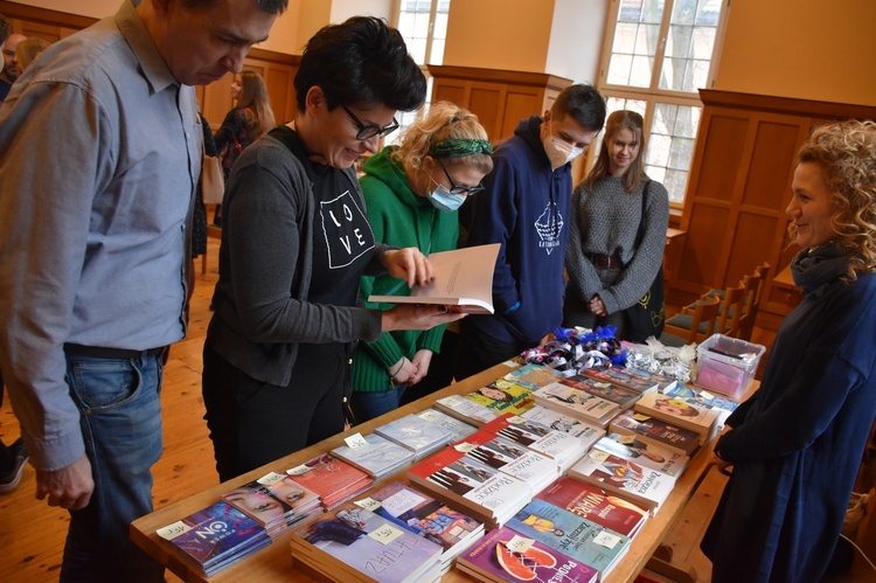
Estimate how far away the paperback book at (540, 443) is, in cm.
155.2
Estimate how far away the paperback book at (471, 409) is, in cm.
170.7
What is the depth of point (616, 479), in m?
1.441
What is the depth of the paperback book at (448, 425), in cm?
162.5
